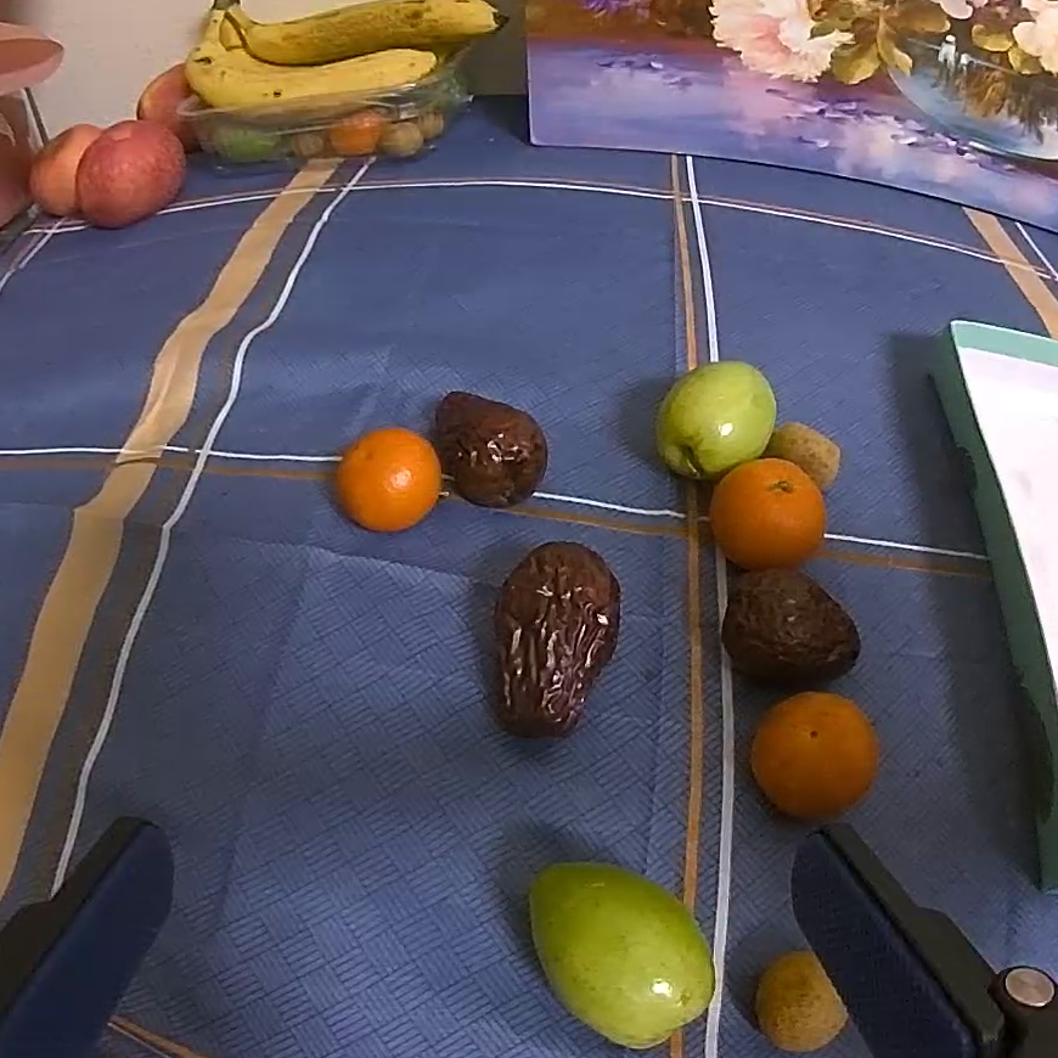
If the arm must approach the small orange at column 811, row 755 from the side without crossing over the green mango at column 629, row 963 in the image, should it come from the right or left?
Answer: right
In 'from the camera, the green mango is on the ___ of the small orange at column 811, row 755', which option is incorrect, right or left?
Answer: right
